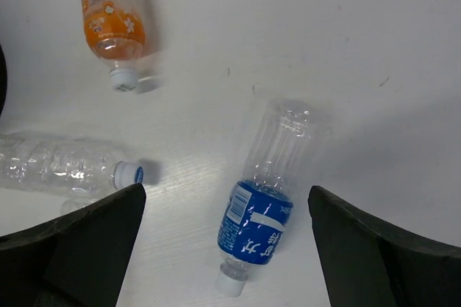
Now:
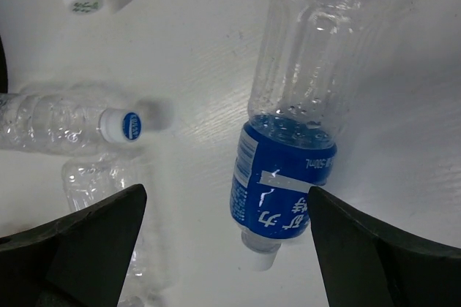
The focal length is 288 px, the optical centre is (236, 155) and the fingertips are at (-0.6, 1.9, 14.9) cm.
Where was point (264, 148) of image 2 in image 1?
[255, 196]
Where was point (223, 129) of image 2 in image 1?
[209, 188]
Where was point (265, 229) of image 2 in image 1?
[248, 255]
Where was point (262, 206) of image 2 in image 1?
[249, 237]
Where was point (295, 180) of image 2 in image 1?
[272, 219]
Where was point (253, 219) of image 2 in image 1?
[240, 248]
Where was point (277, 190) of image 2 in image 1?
[261, 225]
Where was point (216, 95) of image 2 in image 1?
[207, 163]
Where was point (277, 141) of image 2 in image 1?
[264, 193]
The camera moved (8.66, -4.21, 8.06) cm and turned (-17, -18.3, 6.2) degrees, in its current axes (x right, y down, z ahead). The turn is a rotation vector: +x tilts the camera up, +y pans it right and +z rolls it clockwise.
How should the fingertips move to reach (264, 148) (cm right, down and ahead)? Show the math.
In image 1: (255, 196)
Lens distortion: small
Without the rotation = (255, 196) rotated by (17, 18.3, -6.2) degrees = (353, 101)
Shift in x = 353 - 264 = 89 px
Pixels from centre = 353 - 236 = 117 px
Depth = (focal length * move right - pixels from centre * move ahead) / shift = (288 * 8.66 - 117 * 8.06) / 89 = (2494.08 - 943.02) / 89 = 1551.06 / 89 = 17.4 cm
Right of the camera = (x - centre x) * depth / focal length = (264 - 236) * 17.4 / 288 = 1.7 cm
Down from the camera = (y - centre y) * depth / focal length = (148 - 155) * 17.4 / 288 = -0.4 cm
Offset = (right, down, depth) - fingertips = (1.7, -0.4, 17.4) - (-0.6, 1.9, 14.9) = (2.3, -2.3, 2.5) cm
Would closing now pinch that exact spot? no
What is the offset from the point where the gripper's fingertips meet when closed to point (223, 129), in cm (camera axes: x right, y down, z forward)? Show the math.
In image 1: (209, 188)
Lens distortion: small
Without the rotation = (209, 188) rotated by (17, 18.3, -6.2) degrees = (302, 99)
Shift in x = 302 - 223 = 79 px
Pixels from centre = 302 - 236 = 66 px
Depth = (focal length * move right - pixels from centre * move ahead) / shift = (288 * 8.66 - 66 * 8.06) / 79 = (2494.08 - 531.96) / 79 = 1962.12 / 79 = 24.8 cm
Right of the camera = (x - centre x) * depth / focal length = (223 - 236) * 24.8 / 288 = -1.1 cm
Down from the camera = (y - centre y) * depth / focal length = (129 - 155) * 24.8 / 288 = -2.2 cm
Offset = (right, down, depth) - fingertips = (-1.1, -2.2, 24.8) - (-0.6, 1.9, 14.9) = (-0.5, -4.1, 9.9) cm
Would closing now pinch that exact spot? no
